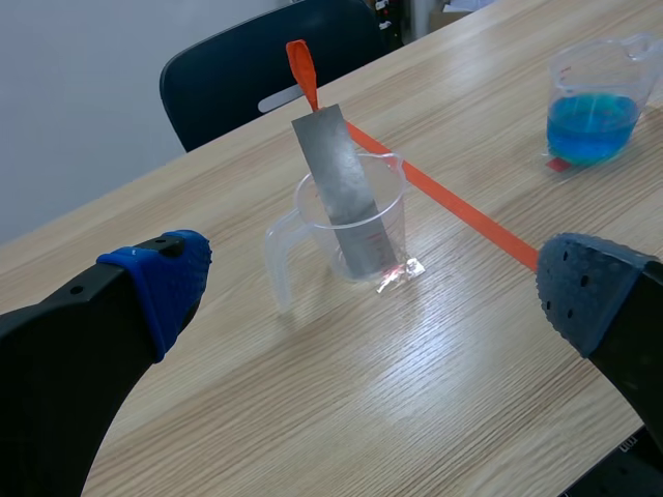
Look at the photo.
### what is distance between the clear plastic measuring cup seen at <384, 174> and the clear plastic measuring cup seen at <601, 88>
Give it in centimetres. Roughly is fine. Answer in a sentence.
The Euclidean distance from the clear plastic measuring cup seen at <384, 174> to the clear plastic measuring cup seen at <601, 88> measures 21 cm.

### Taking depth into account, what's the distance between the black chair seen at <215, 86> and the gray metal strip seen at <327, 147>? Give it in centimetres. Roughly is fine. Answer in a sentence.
The gray metal strip seen at <327, 147> lies at a distance from the black chair seen at <215, 86> of about 49 cm.

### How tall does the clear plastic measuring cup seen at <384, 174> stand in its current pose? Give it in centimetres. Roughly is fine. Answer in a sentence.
The clear plastic measuring cup seen at <384, 174> rises 9 cm from the table.

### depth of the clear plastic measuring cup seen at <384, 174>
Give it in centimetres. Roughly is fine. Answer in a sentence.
The range from the camera to the clear plastic measuring cup seen at <384, 174> is 35 cm.

